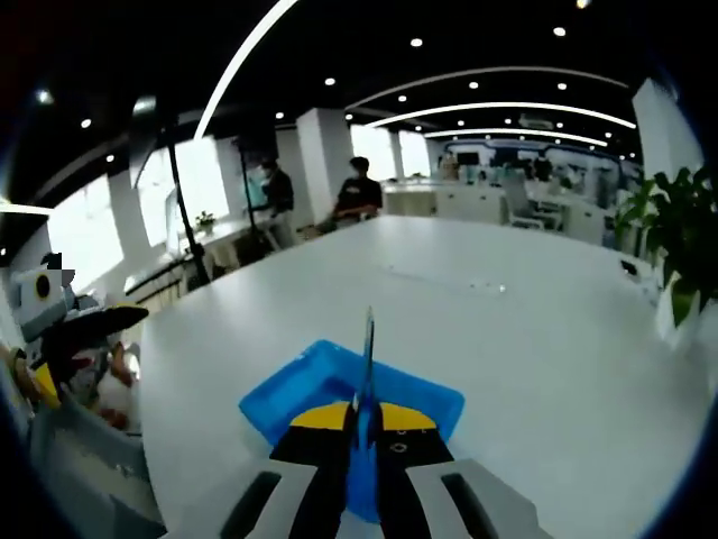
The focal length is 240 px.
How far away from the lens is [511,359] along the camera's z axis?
250 millimetres

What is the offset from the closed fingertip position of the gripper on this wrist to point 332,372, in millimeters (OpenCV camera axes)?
(-39, 39, 142)

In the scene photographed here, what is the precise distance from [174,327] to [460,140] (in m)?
6.244

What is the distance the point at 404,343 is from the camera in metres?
0.320

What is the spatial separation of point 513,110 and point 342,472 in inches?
230.54

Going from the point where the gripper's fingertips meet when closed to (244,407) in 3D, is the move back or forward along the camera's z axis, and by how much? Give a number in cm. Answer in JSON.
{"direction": "forward", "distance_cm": 5.5}

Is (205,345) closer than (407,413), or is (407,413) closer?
(407,413)

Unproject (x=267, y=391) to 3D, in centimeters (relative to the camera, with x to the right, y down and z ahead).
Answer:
(-9.4, 10.3, 20.6)

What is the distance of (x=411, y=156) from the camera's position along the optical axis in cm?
526.7

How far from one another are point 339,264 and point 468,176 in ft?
16.753

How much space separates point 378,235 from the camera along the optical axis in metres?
0.873

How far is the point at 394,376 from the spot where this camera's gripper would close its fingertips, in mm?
88

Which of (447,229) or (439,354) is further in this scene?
(447,229)

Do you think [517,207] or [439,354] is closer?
[439,354]

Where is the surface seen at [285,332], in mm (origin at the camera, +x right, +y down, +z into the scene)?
(-128, 77, 380)

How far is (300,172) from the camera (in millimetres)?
3983

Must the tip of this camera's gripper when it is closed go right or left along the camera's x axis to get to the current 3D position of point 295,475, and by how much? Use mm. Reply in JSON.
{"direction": "left", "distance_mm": 22}

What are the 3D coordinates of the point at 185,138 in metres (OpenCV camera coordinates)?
(-2.857, -2.406, 2.463)

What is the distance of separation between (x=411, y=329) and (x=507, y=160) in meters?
5.483

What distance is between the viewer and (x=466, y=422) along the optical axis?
192mm

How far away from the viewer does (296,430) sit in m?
0.070

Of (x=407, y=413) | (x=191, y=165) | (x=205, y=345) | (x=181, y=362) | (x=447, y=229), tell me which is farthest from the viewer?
(x=191, y=165)

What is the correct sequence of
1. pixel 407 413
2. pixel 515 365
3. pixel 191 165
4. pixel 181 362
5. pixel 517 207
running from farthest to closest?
pixel 191 165 → pixel 517 207 → pixel 181 362 → pixel 515 365 → pixel 407 413

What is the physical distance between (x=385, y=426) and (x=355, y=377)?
0.568 ft

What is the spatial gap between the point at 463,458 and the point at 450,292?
1.027 ft

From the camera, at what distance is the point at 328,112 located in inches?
118.01

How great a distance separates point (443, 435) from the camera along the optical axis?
14.1 cm
